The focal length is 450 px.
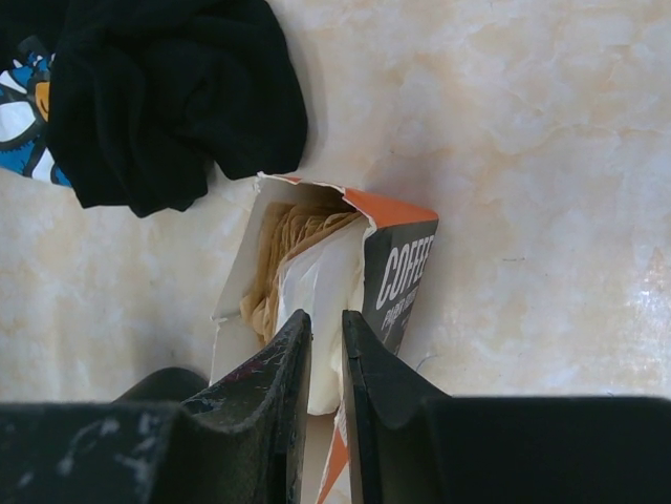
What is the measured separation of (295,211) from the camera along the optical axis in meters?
0.20

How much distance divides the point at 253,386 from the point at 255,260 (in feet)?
0.38

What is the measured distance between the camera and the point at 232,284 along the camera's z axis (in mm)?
192

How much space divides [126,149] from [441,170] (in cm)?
19.9

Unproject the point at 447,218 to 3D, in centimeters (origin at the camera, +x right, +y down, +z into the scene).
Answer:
(6.9, -2.1, 28.2)

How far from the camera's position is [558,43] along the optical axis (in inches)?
9.86

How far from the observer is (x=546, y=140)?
25.7 cm

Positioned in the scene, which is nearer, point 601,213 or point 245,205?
point 601,213

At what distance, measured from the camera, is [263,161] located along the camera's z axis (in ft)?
1.00

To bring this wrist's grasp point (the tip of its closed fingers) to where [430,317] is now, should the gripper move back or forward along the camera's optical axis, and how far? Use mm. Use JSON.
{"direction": "forward", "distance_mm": 142}

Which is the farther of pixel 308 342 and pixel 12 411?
pixel 308 342

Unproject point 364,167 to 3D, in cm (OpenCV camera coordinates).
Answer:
(1.9, -5.6, 29.9)

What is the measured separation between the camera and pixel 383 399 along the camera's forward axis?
0.08 m

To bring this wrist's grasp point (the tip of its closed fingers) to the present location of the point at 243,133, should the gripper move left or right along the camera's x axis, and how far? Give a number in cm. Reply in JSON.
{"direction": "left", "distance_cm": 5.6}

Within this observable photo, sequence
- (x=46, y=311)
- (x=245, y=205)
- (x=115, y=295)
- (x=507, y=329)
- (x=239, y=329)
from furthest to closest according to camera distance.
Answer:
(x=46, y=311) > (x=115, y=295) > (x=245, y=205) > (x=507, y=329) > (x=239, y=329)

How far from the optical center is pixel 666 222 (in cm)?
23.8

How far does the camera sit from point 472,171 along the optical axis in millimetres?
274

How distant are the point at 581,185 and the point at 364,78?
0.15 metres

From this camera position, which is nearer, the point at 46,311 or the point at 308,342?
the point at 308,342

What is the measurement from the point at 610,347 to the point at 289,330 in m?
0.22

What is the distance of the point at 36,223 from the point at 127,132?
21.4cm

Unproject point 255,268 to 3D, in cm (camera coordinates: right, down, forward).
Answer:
(-3.5, 0.7, 19.7)

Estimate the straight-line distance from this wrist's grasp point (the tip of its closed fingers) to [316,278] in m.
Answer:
0.02

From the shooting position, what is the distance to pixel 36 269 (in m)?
0.43

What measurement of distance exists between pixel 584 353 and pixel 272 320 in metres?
0.18

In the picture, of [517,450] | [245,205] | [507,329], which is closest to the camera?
[517,450]

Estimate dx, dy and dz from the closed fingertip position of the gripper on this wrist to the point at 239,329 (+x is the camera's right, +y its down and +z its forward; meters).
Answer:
(-0.041, 0.013, 0.055)
